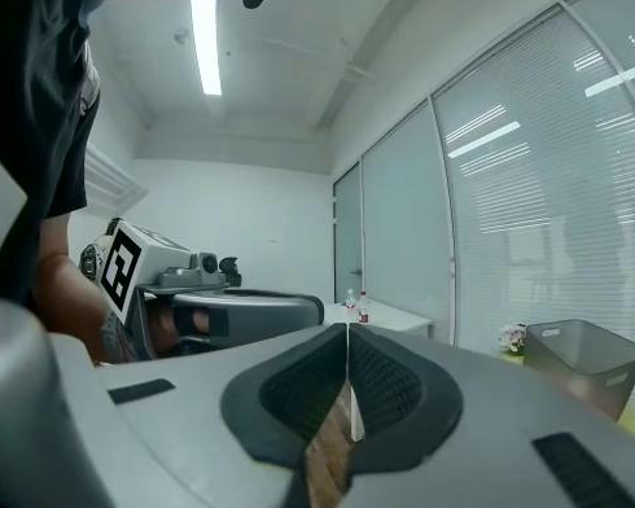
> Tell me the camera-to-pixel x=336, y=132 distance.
2.83 m, roughly.
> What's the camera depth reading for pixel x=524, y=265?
I'd estimate 0.62 m.
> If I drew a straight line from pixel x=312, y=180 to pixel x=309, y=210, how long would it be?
It's about 0.50 m.
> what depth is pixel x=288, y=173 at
Roughly 2.86 m.
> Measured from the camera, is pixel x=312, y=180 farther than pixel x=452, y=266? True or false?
True.
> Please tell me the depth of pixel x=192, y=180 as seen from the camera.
About 2.50 m from the camera.
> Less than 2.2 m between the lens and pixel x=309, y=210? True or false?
False.
